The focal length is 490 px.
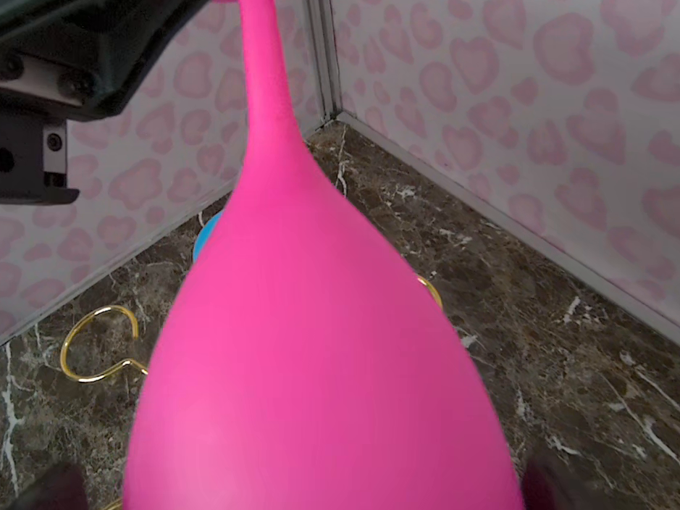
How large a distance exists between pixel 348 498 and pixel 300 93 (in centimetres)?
85.3

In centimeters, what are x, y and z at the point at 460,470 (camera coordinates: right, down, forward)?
(1.7, 2.9, 7.5)

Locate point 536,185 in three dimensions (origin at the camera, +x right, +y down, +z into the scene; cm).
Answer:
(25.2, -8.8, 65.2)

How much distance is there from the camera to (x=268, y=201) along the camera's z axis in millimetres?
86

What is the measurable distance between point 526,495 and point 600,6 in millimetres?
495

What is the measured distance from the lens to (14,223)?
65.3 cm

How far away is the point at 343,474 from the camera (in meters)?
0.07

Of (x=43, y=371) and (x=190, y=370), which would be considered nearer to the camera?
(x=190, y=370)

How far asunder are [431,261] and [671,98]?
311 mm

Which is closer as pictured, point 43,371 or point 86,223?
point 43,371

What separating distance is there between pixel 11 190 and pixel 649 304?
670mm

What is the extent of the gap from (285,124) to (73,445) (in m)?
0.62

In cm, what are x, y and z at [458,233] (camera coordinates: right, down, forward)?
(16.1, -3.1, 69.5)

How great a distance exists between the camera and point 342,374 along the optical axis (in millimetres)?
73

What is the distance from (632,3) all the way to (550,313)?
1.059 ft

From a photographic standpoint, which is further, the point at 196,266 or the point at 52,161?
the point at 52,161

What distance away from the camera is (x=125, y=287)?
2.300 feet

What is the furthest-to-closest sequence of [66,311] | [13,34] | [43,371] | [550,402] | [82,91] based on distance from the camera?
[66,311] > [43,371] > [550,402] > [82,91] > [13,34]

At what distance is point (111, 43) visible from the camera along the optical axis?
5.37 inches

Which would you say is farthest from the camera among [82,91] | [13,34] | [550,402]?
[550,402]

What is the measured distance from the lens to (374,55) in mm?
750

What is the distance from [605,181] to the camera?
572mm

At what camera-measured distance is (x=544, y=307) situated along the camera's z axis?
2.029ft
